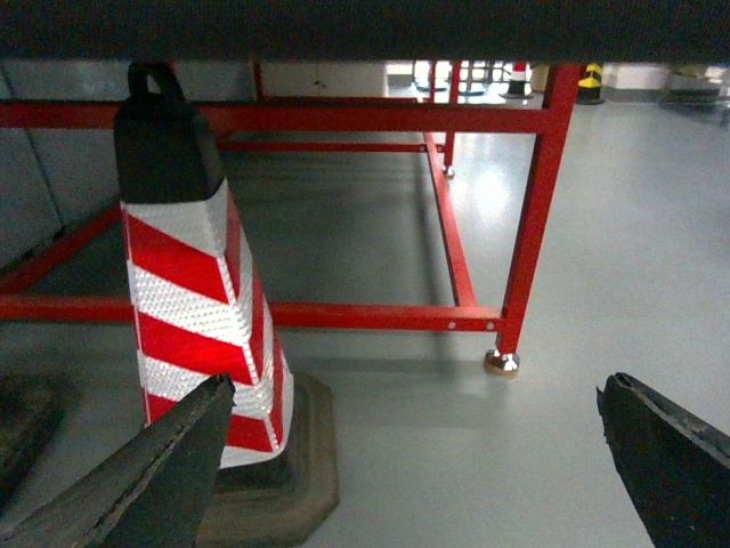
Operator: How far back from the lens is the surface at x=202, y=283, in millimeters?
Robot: 566 millimeters.
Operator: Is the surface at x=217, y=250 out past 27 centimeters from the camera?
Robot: yes
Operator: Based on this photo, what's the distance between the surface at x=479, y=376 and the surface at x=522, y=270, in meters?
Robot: I get 0.267 meters.
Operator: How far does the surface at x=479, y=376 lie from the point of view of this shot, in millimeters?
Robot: Roughly 1007 millimeters from the viewpoint.
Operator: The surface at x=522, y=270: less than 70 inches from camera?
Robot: yes
